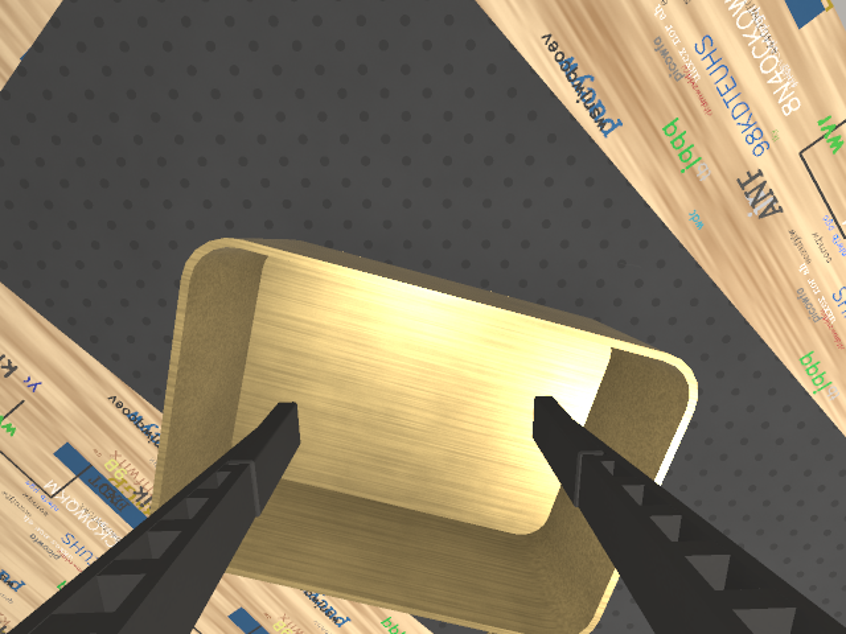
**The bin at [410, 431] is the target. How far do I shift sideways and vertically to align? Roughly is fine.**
left: 3mm / down: 46mm

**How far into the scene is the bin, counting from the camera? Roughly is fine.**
approx. 212mm

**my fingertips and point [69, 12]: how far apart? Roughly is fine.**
approx. 250mm

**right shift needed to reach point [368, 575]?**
no

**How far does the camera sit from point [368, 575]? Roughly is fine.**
approx. 173mm

